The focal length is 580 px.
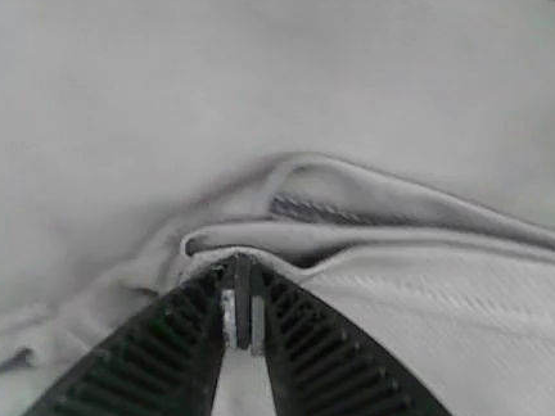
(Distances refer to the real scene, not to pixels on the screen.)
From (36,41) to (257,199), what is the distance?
0.059m

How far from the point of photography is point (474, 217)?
0.441 ft

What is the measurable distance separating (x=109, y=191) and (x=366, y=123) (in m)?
0.060

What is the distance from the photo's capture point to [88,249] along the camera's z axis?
139mm

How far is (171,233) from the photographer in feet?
0.446

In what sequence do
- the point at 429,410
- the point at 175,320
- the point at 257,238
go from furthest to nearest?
1. the point at 257,238
2. the point at 175,320
3. the point at 429,410

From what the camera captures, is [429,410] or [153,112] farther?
[153,112]

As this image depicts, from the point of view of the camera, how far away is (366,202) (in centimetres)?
13.4

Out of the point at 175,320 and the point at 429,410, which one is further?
the point at 175,320

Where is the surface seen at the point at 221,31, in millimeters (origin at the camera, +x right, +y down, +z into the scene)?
(-12, -37, 121)

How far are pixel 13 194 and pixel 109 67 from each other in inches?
1.51

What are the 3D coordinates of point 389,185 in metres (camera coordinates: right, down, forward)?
(0.025, -0.005, 0.131)

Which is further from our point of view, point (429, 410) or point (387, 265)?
point (387, 265)

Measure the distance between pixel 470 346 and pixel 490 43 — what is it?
0.236ft

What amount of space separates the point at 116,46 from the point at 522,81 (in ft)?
0.284

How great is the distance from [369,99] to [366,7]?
19 millimetres

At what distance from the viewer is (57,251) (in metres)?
0.139

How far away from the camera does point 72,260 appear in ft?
0.457

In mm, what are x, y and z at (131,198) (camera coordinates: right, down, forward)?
(-34, -2, 134)

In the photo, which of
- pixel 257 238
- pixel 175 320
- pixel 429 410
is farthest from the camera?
pixel 257 238

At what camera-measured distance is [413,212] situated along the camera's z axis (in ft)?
0.441

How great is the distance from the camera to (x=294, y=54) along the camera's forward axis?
4.83 inches

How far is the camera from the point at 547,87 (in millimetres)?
125
